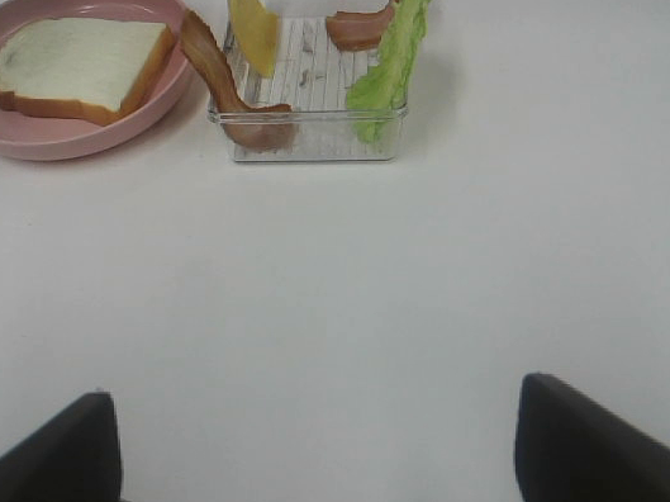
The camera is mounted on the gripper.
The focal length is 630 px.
Which vertical direction, in this photo, should the gripper move to close the distance between itself and the crust?
Up

To avoid a collision with the bread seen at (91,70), should the gripper sidestep left or right?
Right

Along the image's horizontal axis, which side of the plate seen at (9,133) do the jaws fall on?
Right

to line up with the crust, should the gripper go left or right?
Left

